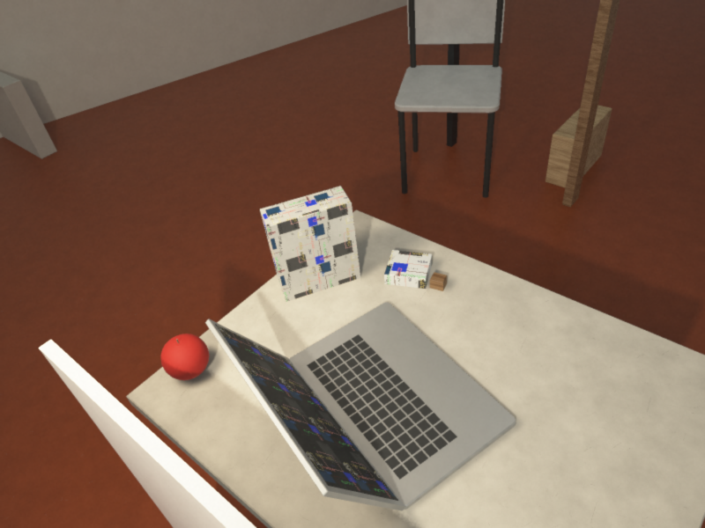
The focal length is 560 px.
Need depth of point [213, 316] from the camera. A rough figure will do. 220 cm
At what distance from the camera does the block at [438, 282] appear? A rough figure will do. 108 cm
Need depth of the box at [408, 269] from the camera. A rough figure will do. 111 cm
